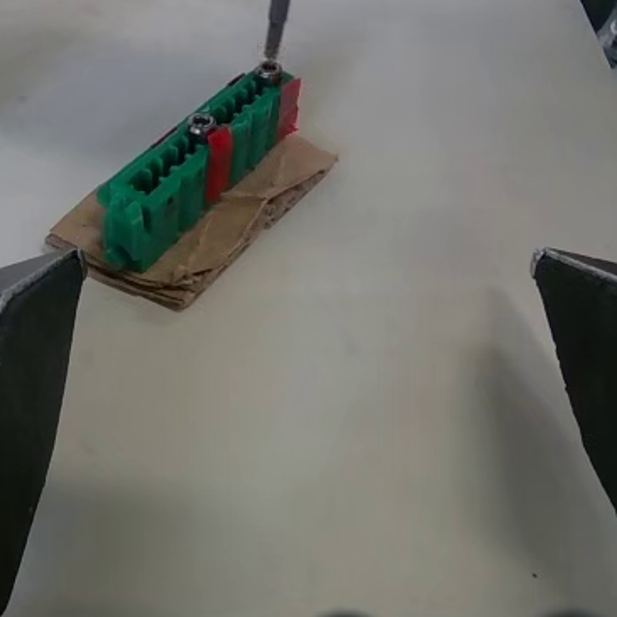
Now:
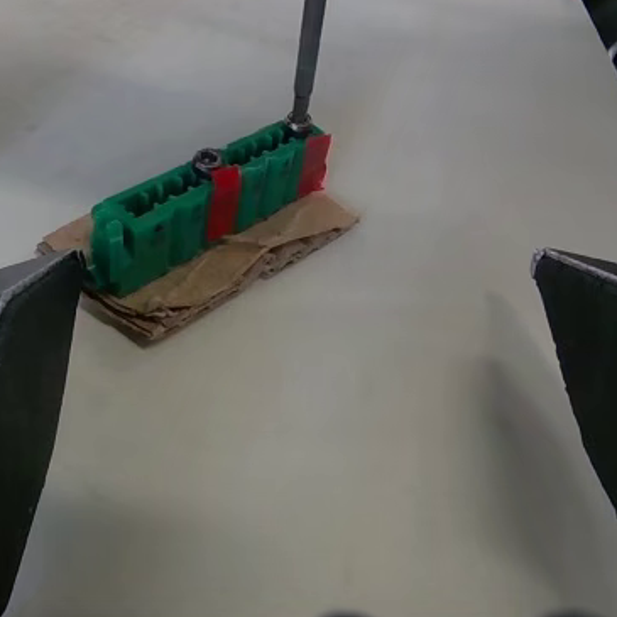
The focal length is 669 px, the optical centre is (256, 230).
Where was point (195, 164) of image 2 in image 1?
[189, 130]
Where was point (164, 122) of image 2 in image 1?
[154, 93]
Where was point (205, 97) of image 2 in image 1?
[195, 69]
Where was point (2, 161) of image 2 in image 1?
out of view
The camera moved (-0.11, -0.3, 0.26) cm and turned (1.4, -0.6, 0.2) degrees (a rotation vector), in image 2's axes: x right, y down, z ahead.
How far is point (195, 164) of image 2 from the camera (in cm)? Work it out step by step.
Match in image 1: (189, 130)
Lens distortion: small
Corrected for the turn = (189, 130) rotated by (-1.4, 0.6, -0.2) degrees = (196, 147)
Shift in y = 147 - 164 = -17 px
Pixels from centre = 147 - 230 = -83 px
Depth = (focal length * move down - pixels from centre * move ahead) / shift = (669 * (-0.3) - (-83) * 0.26) / (-17) = (-200.7 - (-21.58)) / (-17) = -179.12 / (-17) = 10.5 cm
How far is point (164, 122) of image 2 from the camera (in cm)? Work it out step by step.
Match in image 1: (154, 93)
Lens distortion: small
Corrected for the turn = (154, 93) rotated by (-1.4, 0.6, -0.2) degrees = (161, 110)
Shift in y = 110 - 122 = -12 px
Pixels from centre = 110 - 230 = -120 px
Depth = (focal length * move down - pixels from centre * move ahead) / shift = (669 * (-0.3) - (-120) * 0.26) / (-12) = (-200.7 - (-31.2)) / (-12) = -169.5 / (-12) = 14.1 cm
